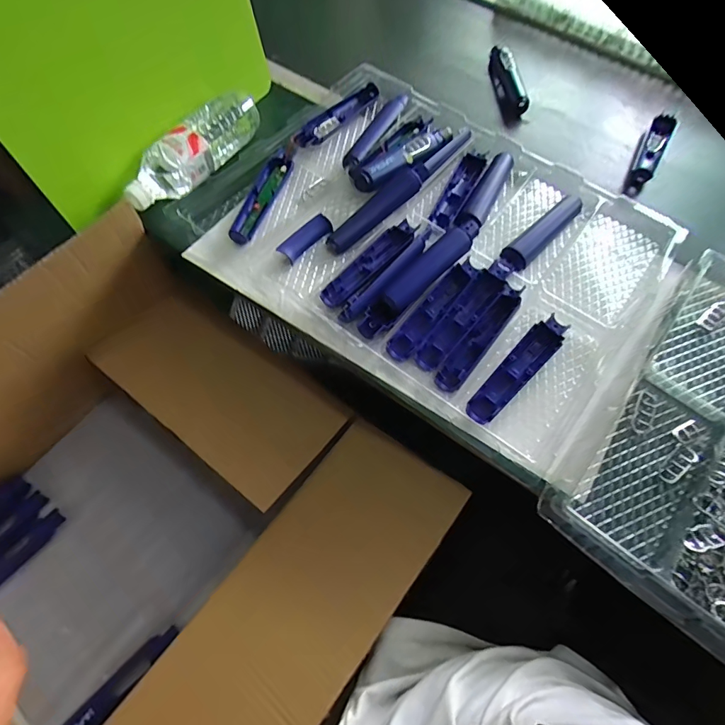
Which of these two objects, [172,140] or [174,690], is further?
[172,140]

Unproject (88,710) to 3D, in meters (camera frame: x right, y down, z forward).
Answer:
(-0.328, 0.417, 0.545)

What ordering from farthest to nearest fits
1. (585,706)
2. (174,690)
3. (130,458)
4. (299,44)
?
(299,44) > (130,458) > (174,690) > (585,706)

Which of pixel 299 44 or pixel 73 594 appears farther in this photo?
pixel 299 44

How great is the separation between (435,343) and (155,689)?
1.566ft

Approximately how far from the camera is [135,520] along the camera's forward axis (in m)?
0.65

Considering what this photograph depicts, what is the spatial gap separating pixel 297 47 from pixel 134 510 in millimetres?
1265

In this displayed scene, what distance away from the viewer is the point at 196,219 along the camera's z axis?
2.039 feet

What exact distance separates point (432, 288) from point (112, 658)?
2.070 ft

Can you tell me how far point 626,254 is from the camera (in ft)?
1.94

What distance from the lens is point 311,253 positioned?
0.60 meters

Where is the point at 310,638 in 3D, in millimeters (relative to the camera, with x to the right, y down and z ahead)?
(-58, 309, 507)

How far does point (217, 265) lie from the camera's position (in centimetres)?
57.1

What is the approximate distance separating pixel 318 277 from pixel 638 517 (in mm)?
439

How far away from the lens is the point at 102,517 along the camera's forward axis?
642mm

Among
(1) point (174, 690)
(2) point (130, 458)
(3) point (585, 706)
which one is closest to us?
(3) point (585, 706)

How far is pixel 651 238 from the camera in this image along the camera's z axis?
58.6 cm

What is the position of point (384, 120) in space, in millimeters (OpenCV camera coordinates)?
(34, -382, 717)

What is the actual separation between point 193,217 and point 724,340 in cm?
68.8

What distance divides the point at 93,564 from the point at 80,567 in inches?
0.63

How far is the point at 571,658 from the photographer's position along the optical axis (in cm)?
52.4

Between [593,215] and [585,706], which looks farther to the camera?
[593,215]

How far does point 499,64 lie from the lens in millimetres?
828
